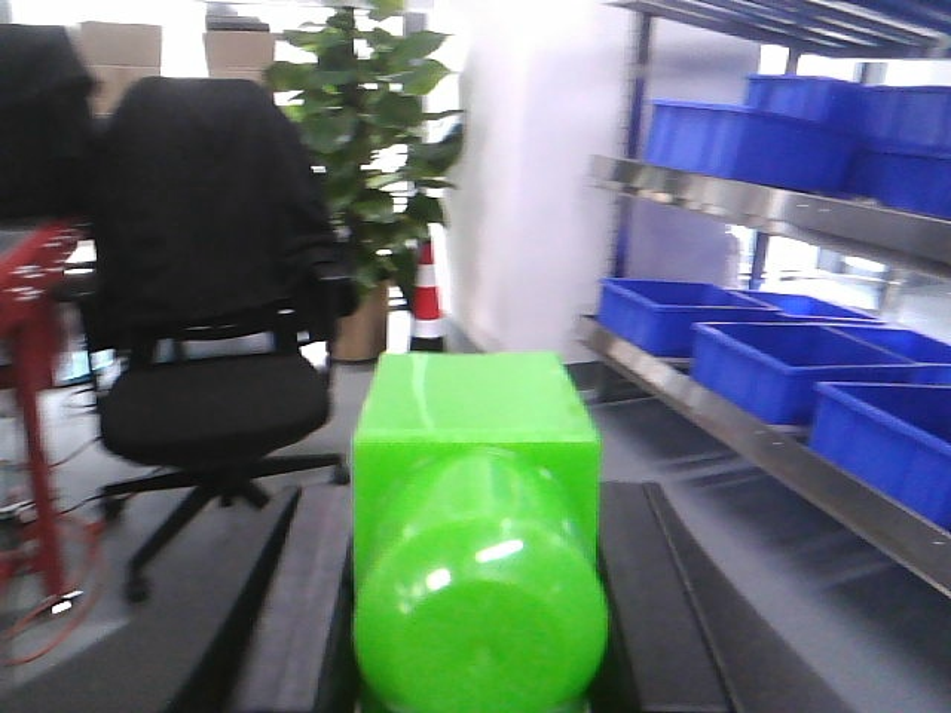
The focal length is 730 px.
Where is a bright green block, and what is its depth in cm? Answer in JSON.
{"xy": [476, 551], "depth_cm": 7.6}
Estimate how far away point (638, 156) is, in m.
2.288
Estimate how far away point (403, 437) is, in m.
0.090
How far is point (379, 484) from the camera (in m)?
0.090
